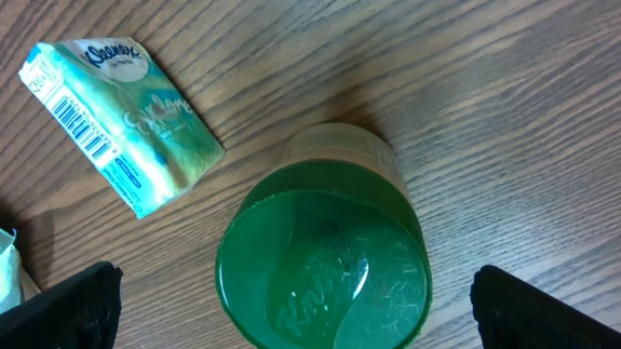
For the fingertips, which is closer: the tissue pack or the green-lidded jar? Answer: The green-lidded jar.
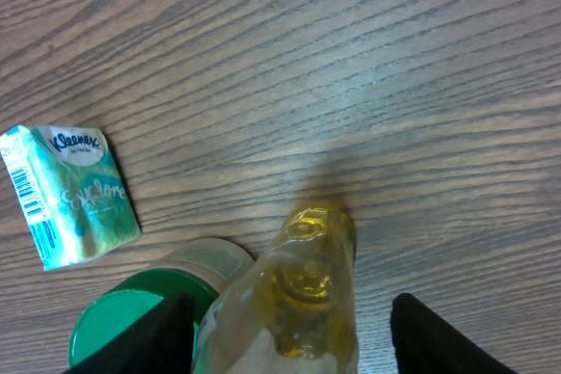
For the fingertips, which is closer: the tissue pack at (67, 192) or the green-lidded jar at (106, 320)? Answer: The green-lidded jar.
